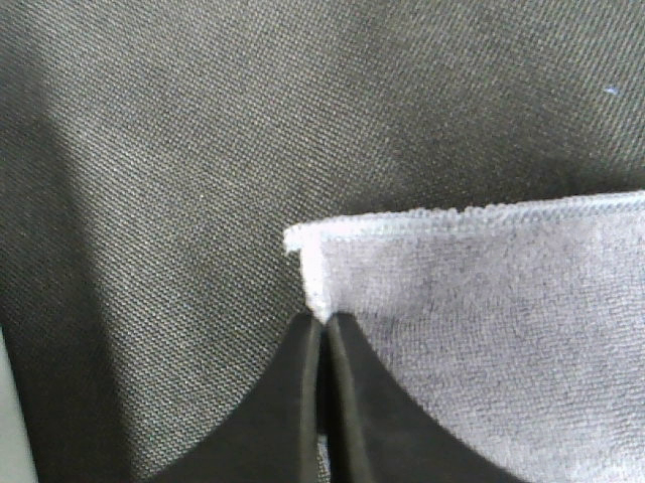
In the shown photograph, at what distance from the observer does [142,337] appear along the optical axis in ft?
0.59

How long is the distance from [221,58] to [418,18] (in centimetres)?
7.3

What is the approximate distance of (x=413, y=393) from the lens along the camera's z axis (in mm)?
143

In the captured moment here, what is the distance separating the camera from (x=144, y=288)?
182 mm

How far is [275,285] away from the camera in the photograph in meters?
0.17

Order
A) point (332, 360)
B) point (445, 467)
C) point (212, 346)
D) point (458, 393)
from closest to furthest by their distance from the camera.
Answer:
point (445, 467), point (332, 360), point (458, 393), point (212, 346)

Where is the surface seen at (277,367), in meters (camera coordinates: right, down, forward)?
(-0.008, 0.027, 0.090)

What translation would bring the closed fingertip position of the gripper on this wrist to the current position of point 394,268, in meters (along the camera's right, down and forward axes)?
(0.022, -0.017, 0.026)

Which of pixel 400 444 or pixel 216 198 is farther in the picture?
pixel 216 198

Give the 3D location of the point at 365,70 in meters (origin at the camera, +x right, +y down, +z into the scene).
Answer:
(0.016, -0.052, 0.176)

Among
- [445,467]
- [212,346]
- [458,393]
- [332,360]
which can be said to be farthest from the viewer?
[212,346]

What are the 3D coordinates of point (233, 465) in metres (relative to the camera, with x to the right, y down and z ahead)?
(-0.011, 0.030, 0.062)

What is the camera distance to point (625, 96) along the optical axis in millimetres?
158

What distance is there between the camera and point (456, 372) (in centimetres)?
14.5

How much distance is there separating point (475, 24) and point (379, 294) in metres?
0.10

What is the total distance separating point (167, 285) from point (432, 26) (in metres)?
0.13

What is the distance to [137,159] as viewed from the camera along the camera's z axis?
0.611 ft

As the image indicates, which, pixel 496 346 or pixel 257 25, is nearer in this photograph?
pixel 496 346

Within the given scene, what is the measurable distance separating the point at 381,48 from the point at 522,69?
47mm

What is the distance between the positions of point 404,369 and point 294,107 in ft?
0.32

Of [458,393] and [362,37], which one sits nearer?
[458,393]

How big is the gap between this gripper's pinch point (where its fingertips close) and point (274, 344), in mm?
53

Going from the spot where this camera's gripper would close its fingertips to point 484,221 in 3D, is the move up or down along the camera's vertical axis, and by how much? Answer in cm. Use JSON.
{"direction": "up", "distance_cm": 3.1}

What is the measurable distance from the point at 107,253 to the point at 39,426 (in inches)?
2.59

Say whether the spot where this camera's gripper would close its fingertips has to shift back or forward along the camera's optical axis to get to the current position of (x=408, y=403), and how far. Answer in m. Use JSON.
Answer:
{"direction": "back", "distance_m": 0.041}

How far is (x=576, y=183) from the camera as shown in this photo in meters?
0.16

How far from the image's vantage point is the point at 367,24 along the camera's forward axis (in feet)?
0.58
